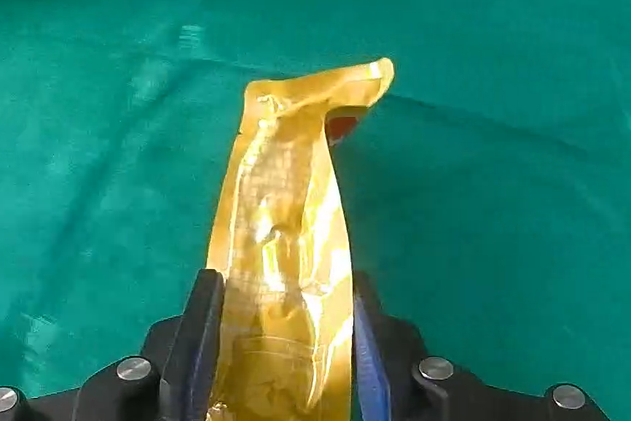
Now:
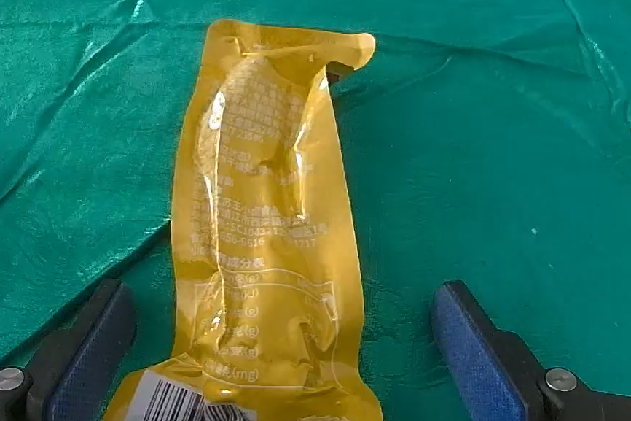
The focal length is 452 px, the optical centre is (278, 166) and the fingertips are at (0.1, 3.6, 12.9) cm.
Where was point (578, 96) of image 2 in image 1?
[595, 157]
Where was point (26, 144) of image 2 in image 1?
[75, 206]
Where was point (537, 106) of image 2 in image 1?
[557, 170]
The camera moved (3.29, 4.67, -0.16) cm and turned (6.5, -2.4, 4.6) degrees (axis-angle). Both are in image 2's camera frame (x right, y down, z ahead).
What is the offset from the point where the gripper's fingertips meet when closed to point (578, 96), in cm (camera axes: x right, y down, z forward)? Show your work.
Match in image 1: (595, 157)
Lens distortion: too large to triangulate
Estimated depth: about 16.8 cm
Right of the camera: about 13.4 cm
Down from the camera: about -3.1 cm
From the fingertips = (right, down, depth) - fingertips = (13.4, -3.1, 16.8) - (0.1, 3.6, 12.9) = (13.3, -6.7, 3.9) cm
Between the fingers? no
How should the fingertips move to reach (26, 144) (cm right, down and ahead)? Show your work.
Match in image 1: (75, 206)
Lens distortion: significant, but it mostly cancels in the depth
With the camera's turn undone = (75, 206) rotated by (-6.5, 2.4, -4.6) degrees = (100, 273)
Parallax in y = 273 - 144 = 129 px
Pixels from centre = 273 - 166 = 107 px
Depth = (focal length * move down - pixels from centre * move ahead) / parallax = (452 * 4.67 - 107 * (-0.16)) / 129 = (2110.84 - (-17.12)) / 129 = 2127.96 / 129 = 16.5 cm
Right of the camera: about -10.4 cm
Down from the camera: about -0.9 cm
From the fingertips = (right, down, depth) - fingertips = (-10.4, -0.9, 16.5) - (0.1, 3.6, 12.9) = (-10.5, -4.5, 3.6) cm
Between the fingers? no
